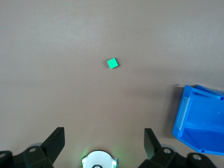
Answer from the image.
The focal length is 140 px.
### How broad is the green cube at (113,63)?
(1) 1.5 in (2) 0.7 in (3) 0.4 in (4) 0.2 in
1

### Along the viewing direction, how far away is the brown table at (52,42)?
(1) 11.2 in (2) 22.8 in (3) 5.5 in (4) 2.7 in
2

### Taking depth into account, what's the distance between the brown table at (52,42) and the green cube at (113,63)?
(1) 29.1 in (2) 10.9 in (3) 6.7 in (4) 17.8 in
2

